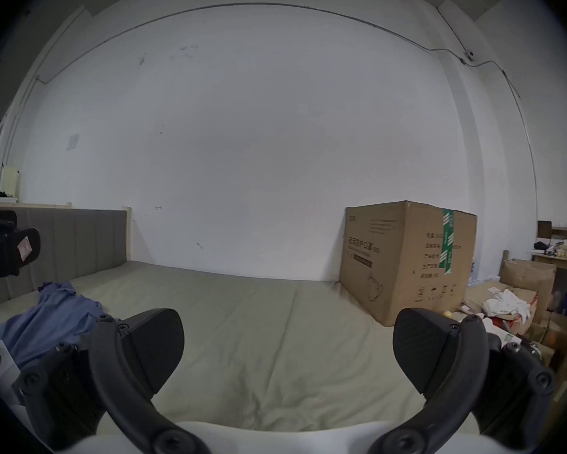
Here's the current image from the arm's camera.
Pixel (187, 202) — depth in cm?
Somewhere near 111.9 cm.
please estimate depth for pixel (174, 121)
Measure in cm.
I'd say 107.6 cm.
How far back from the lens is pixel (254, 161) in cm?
Pixel (254, 161) sits about 113.7 cm away.
